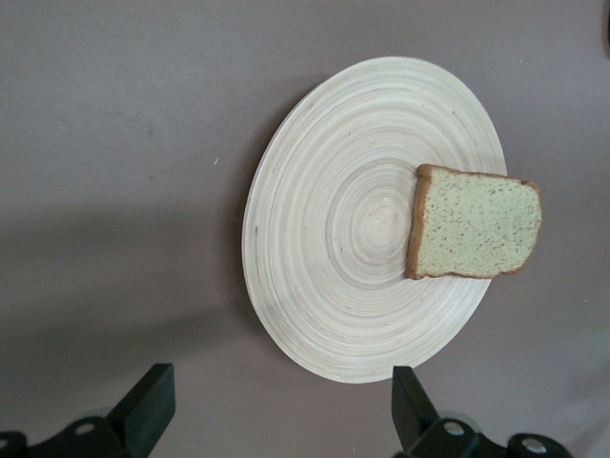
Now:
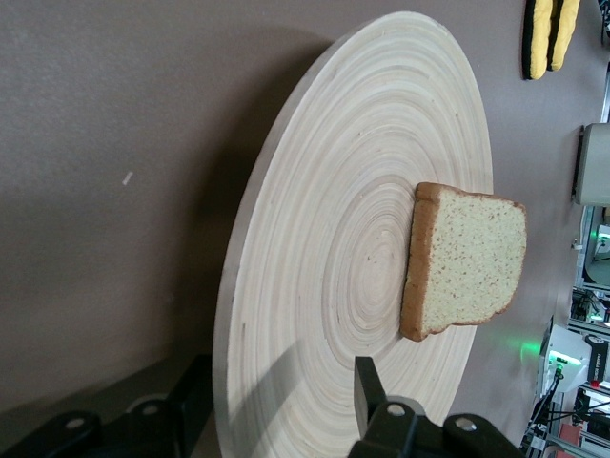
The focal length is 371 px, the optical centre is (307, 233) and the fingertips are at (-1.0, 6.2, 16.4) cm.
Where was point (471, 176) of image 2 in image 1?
[480, 158]
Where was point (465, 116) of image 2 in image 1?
[463, 113]
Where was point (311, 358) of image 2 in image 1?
[316, 268]
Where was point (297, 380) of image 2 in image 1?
[304, 278]
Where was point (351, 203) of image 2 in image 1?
[349, 176]
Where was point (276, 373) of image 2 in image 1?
[286, 269]
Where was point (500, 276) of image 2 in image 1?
[507, 242]
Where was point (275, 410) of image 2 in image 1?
[287, 294]
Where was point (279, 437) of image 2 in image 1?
[293, 312]
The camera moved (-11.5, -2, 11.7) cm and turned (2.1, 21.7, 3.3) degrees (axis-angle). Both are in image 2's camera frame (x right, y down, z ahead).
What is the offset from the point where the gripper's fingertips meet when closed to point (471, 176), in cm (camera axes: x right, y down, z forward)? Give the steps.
Same point in image 1: (480, 158)
Lens distortion: small
Without the rotation = (480, 158) rotated by (-2.1, -21.7, -3.3) degrees = (324, 173)
Disparity in x = 324 - 471 = -147 px
Pixels from centre = 324 - 307 = 17 px
Depth = (focal length * move right - pixels from centre * move ahead) / disparity = (371 * (-11.5) - 17 * 11.7) / (-147) = (-4266.5 - 198.9) / (-147) = -4465.4 / (-147) = 30.4 cm
Right of the camera = (x - centre x) * depth / focal length = (471 - 307) * 30.4 / 371 = 13.4 cm
Down from the camera = (y - centre y) * depth / focal length = (176 - 233) * 30.4 / 371 = -4.7 cm
From the fingertips = (right, down, depth) - fingertips = (13.4, -4.7, 30.4) - (-1.0, 6.2, 16.4) = (14.4, -10.9, 14.0) cm
Between the fingers? no
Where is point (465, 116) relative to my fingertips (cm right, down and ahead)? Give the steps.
Same point in image 1: (463, 113)
Lens distortion: small
Without the rotation = (463, 113) rotated by (-2.1, -21.7, -3.3) degrees = (307, 132)
Disparity in x = 307 - 465 = -158 px
Pixels from centre = 307 - 307 = 0 px
Depth = (focal length * move right - pixels from centre * move ahead) / disparity = (371 * (-11.5) - 0 * 11.7) / (-158) = (-4266.5 - 0) / (-158) = -4266.5 / (-158) = 27.0 cm
Right of the camera = (x - centre x) * depth / focal length = (465 - 307) * 27.0 / 371 = 11.5 cm
Down from the camera = (y - centre y) * depth / focal length = (116 - 233) * 27.0 / 371 = -8.5 cm
From the fingertips = (right, down, depth) - fingertips = (11.5, -8.5, 27.0) - (-1.0, 6.2, 16.4) = (12.5, -14.7, 10.6) cm
Between the fingers? no
